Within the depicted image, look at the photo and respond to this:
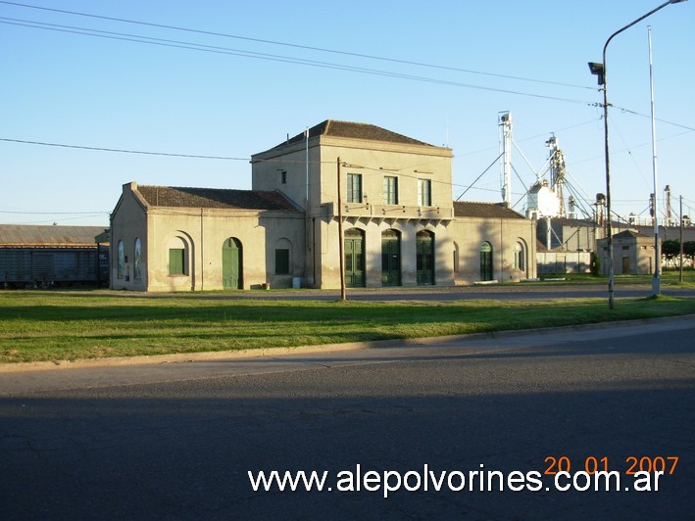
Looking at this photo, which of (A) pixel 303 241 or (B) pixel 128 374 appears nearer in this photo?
(B) pixel 128 374

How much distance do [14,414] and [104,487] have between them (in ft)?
12.7

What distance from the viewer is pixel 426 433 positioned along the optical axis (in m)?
8.27

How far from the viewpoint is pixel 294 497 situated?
6125 millimetres

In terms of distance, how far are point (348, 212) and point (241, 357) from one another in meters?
35.2

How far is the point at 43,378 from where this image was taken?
12.8 meters

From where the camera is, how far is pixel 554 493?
6.25 m

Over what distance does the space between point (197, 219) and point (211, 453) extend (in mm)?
40372

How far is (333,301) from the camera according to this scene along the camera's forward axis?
3397cm

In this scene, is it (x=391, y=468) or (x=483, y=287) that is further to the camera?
(x=483, y=287)

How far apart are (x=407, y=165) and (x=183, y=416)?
151ft

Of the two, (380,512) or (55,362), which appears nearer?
(380,512)

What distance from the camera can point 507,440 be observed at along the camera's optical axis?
7.92m

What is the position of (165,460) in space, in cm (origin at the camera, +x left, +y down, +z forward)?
(173, 190, 718)

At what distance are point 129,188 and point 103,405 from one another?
3961cm

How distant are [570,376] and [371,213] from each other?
129 ft

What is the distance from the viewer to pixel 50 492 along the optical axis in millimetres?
6224

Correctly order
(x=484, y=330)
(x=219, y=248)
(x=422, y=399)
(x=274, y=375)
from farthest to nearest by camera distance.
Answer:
(x=219, y=248) → (x=484, y=330) → (x=274, y=375) → (x=422, y=399)

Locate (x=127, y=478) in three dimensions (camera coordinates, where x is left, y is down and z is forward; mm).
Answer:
(1917, 1904, 6603)

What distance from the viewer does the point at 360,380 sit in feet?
40.5

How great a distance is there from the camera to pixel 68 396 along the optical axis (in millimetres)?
10979

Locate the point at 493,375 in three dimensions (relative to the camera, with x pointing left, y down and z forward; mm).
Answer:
(-2450, 1932, 12678)

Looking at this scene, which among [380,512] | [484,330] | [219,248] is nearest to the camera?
[380,512]
